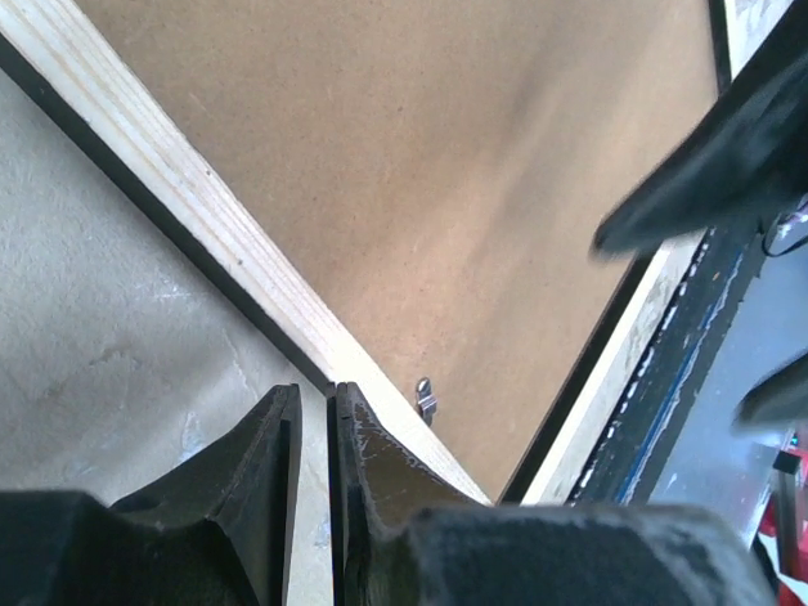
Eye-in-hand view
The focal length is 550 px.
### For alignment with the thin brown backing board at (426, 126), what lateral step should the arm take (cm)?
3.6 centimetres right

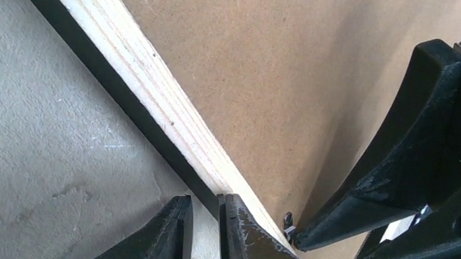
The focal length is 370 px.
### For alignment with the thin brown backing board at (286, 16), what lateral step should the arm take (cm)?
3.5 centimetres right

